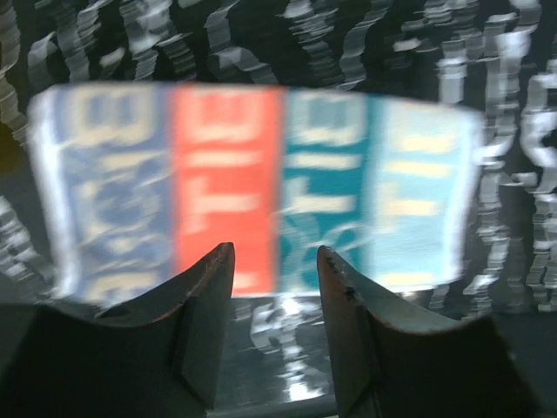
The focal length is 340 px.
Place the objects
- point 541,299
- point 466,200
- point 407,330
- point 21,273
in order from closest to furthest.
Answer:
1. point 407,330
2. point 21,273
3. point 466,200
4. point 541,299

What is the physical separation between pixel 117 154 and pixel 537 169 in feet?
0.974

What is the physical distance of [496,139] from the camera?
0.810 feet

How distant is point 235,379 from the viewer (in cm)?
25.3

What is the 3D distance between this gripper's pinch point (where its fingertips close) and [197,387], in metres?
0.067

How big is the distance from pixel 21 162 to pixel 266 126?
5.97 inches

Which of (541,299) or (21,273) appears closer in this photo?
(21,273)

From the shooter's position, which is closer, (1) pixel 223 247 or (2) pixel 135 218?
(1) pixel 223 247

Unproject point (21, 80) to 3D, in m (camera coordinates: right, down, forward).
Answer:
(-0.151, -0.077, 0.197)

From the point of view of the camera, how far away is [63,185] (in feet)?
0.674

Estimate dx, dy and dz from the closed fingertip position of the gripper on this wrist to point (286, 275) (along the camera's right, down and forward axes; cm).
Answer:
(0.6, 2.2, 7.0)

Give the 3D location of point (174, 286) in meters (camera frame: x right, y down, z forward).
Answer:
(-0.030, 0.021, 0.096)

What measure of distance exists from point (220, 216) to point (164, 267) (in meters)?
0.052

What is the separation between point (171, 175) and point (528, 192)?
263mm

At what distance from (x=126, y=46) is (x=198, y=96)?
0.060m

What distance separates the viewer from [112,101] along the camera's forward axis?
0.186 meters

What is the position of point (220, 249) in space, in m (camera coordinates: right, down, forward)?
(-0.024, 0.015, 0.137)

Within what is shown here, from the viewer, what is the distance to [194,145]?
0.195m

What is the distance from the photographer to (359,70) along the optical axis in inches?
8.80

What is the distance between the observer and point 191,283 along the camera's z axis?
98 millimetres

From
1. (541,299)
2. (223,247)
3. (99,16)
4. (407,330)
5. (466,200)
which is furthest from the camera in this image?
(541,299)

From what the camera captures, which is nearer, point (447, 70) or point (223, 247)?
point (223, 247)

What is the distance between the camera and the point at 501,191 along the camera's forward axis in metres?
0.255

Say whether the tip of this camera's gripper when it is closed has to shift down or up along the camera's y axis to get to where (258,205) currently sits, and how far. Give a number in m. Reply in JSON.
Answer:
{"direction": "up", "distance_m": 0.024}

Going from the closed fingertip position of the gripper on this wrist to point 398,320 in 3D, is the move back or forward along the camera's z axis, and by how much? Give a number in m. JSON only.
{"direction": "back", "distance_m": 0.077}

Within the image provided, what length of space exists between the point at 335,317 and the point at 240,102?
0.131 metres

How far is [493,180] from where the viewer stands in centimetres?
25.3
